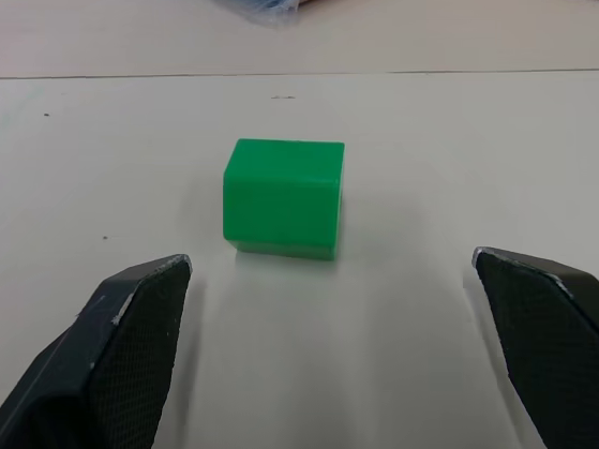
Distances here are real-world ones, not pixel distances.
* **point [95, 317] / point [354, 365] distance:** 5.9 centimeters
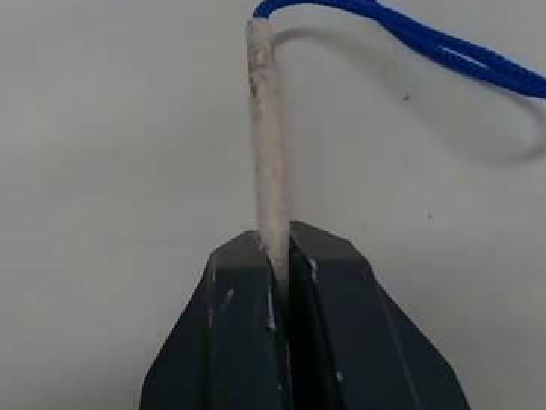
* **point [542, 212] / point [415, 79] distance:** 3.3 centimeters
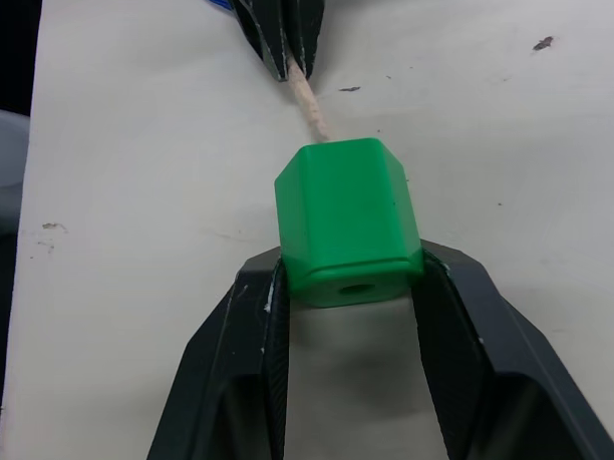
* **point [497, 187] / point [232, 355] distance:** 8.3 centimeters
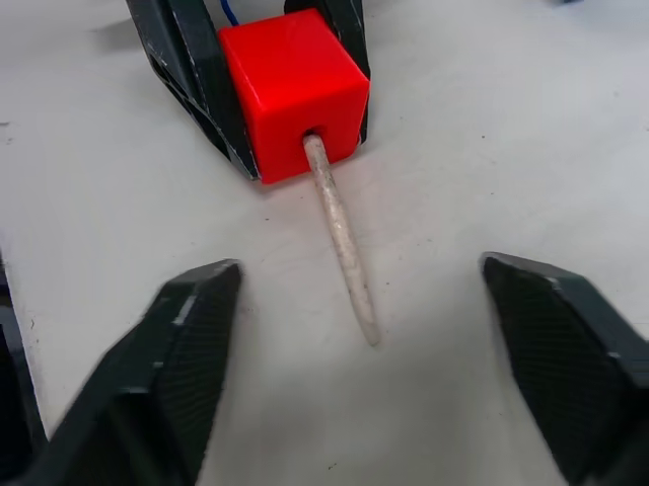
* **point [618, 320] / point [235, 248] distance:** 8.6 centimeters
